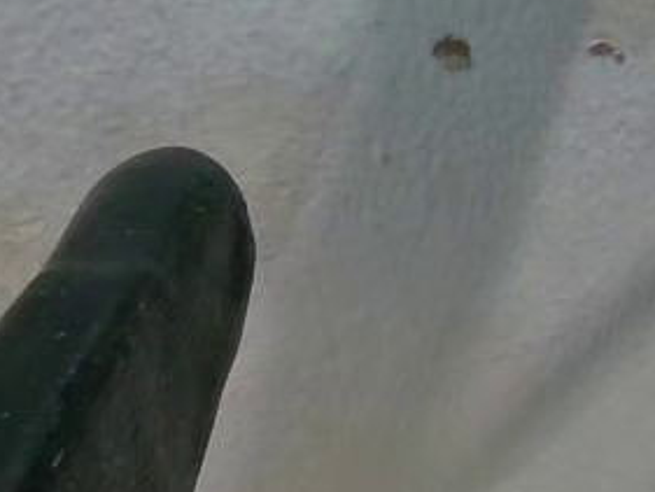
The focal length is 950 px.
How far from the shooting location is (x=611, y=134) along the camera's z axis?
20.1 cm

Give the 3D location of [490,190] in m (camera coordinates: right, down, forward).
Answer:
(0.035, -0.012, 0.201)

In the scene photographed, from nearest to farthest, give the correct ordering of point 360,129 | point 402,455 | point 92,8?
point 92,8
point 360,129
point 402,455

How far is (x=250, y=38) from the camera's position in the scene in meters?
0.170

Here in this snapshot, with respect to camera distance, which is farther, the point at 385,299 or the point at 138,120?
the point at 385,299

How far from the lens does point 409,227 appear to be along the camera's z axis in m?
0.201

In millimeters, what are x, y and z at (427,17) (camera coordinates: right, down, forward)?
(19, -43, 176)

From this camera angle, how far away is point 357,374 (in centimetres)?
21.9

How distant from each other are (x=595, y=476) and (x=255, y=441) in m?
0.102

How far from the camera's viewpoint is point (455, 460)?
24.4 centimetres

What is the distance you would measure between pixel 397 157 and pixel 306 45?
31mm

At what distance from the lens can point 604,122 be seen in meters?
0.199

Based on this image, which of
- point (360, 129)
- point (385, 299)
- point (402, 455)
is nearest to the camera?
point (360, 129)

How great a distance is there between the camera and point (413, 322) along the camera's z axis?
215 mm

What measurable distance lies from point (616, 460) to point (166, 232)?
20.9cm

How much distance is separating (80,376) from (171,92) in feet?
0.364

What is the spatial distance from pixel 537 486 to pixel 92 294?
206 mm

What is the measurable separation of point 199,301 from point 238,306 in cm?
1.4

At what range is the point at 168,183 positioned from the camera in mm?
95

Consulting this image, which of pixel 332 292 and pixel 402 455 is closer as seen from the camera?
pixel 332 292

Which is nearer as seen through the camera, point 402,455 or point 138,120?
point 138,120

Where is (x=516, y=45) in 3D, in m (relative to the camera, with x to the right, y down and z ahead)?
(0.038, -0.040, 0.184)

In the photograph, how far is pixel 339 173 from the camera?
0.190 meters
